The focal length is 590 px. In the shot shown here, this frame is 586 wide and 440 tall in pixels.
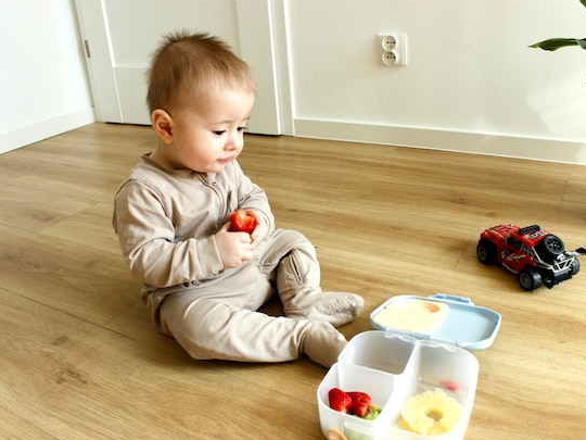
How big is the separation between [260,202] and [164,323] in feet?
0.97

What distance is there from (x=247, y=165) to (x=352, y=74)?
18.6 inches

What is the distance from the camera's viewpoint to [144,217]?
1.01m

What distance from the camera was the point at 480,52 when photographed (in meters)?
1.79

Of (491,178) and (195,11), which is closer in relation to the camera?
(491,178)

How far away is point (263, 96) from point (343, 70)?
336mm

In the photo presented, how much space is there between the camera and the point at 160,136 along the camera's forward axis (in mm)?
1022

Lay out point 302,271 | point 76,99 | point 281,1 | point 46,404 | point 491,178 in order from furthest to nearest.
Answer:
1. point 76,99
2. point 281,1
3. point 491,178
4. point 302,271
5. point 46,404

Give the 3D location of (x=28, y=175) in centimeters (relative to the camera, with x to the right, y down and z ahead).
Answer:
(-93, -16, 208)

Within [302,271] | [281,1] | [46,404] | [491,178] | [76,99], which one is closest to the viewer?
[46,404]

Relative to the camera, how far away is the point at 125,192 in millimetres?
1026

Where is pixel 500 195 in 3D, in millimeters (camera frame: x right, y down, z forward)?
(561, -67, 1614)

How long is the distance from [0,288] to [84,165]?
86 centimetres

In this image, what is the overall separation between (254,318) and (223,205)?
0.74ft

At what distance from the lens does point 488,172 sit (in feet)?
5.80

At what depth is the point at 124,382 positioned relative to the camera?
3.34 ft

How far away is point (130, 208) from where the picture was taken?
3.32 feet

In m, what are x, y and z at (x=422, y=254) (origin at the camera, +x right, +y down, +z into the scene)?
(0.29, 0.08, 1.35)

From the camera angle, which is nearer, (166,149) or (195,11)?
(166,149)

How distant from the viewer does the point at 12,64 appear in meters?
2.32

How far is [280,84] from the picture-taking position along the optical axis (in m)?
2.17

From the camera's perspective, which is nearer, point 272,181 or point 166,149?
point 166,149

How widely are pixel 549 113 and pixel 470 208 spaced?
1.46 feet
